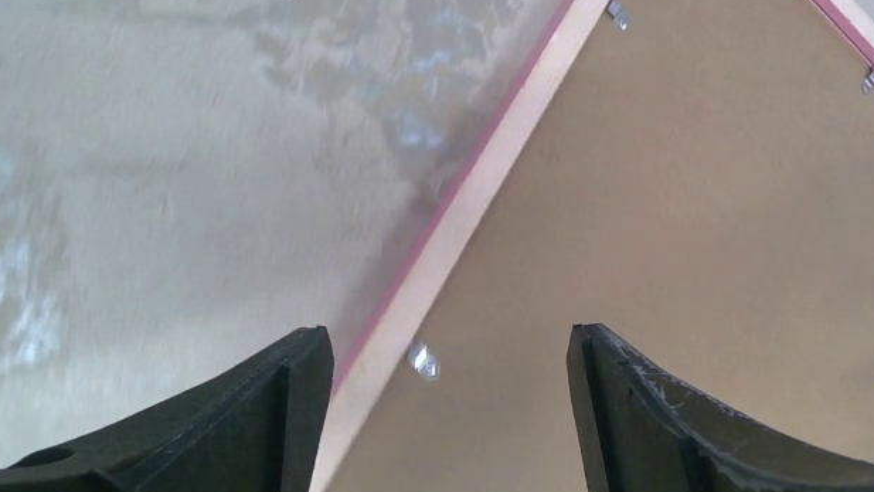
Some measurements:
Query: sideways offset the brown backing board at column 731, row 214 vs gripper
(Unit: inches) A rough figure will do.
Result: 6 right
Query: Could you estimate how far the small metal clip at column 618, row 16 is from the fingertips of the gripper in inches? A rough figure will do.
Result: 9
Query: Please estimate how far the brown backing board at column 731, row 214 lies ahead of the gripper tips along its pointing axis. (Unit: inches) A rough figure will do.
Result: 6
